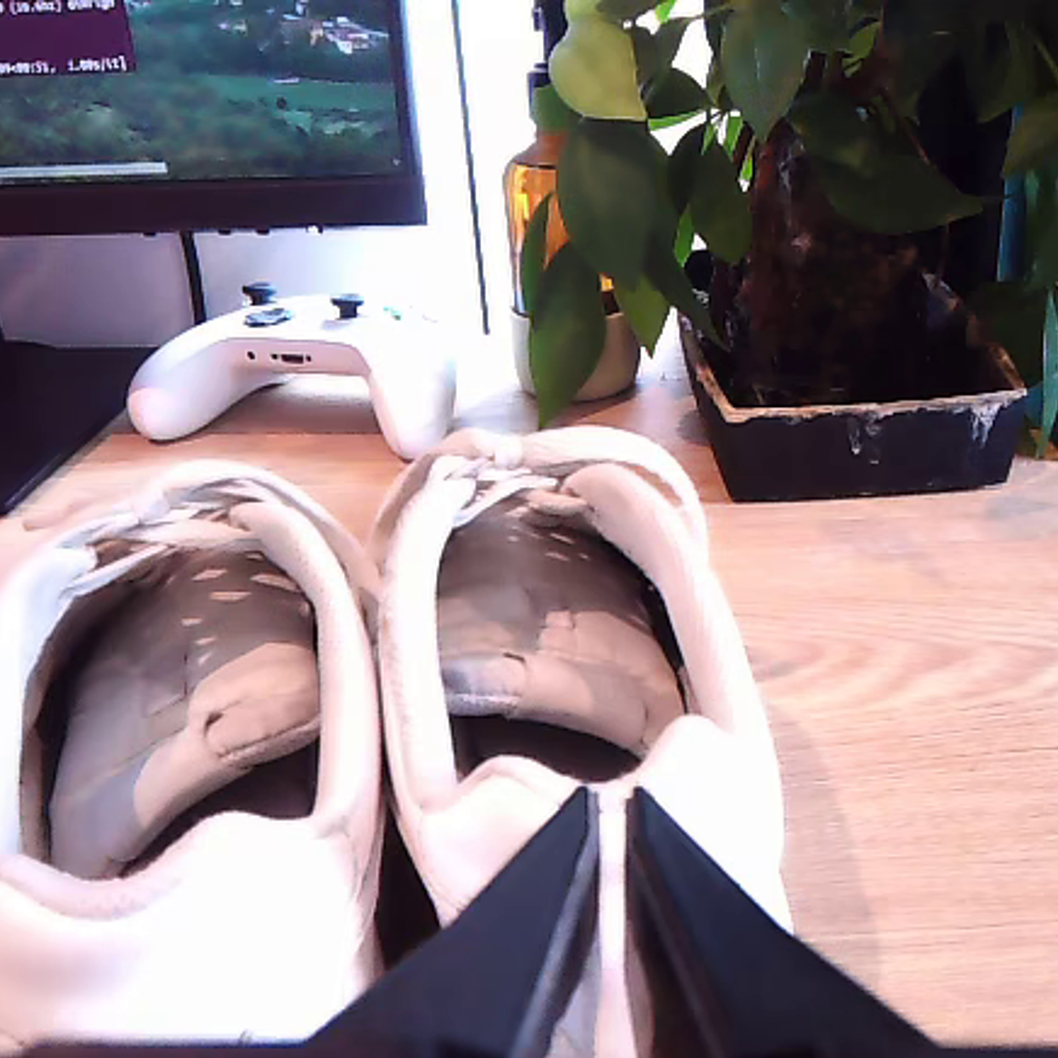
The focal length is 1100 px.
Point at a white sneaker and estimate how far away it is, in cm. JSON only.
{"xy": [105, 729], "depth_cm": 24.7}
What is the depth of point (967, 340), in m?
0.474
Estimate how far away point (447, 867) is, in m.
0.193
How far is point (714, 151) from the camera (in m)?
0.430
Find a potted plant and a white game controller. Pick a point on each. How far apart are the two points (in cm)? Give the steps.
Potted plant: pixel (845, 377), depth ≈ 49.6 cm
White game controller: pixel (272, 340), depth ≈ 51.3 cm
Offset in the image plane ≈ 26.2 cm
Depth offset = 51.3 - 49.6 = 1.7 cm
Total distance = √(offset in the image plane² + depth offset²) = √(26.2² + 1.7²) = 26.3 cm
